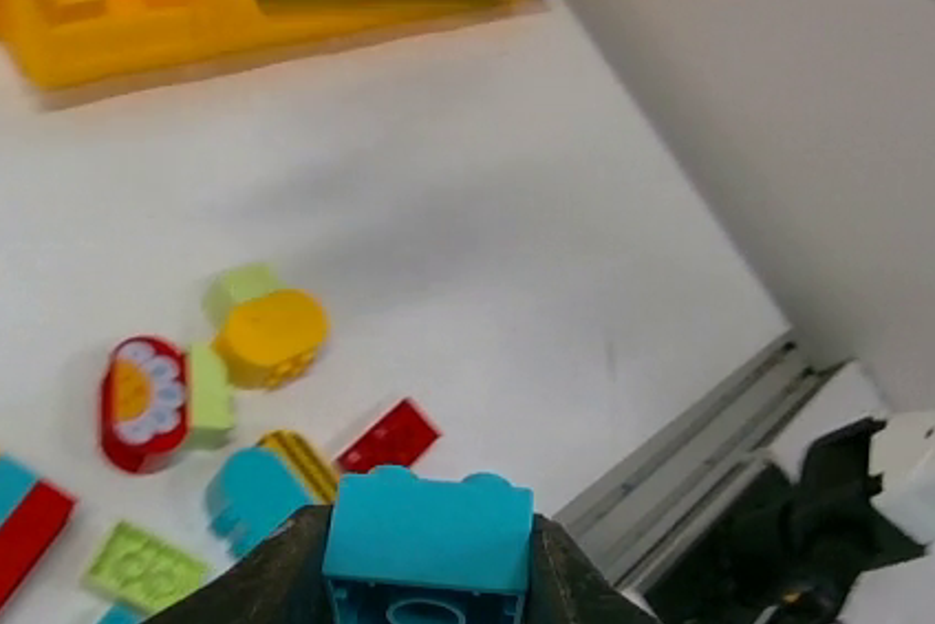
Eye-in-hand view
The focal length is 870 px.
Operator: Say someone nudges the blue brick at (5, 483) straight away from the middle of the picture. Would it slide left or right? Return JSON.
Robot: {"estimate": "left"}
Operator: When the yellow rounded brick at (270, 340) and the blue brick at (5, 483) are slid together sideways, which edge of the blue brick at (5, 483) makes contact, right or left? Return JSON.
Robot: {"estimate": "right"}
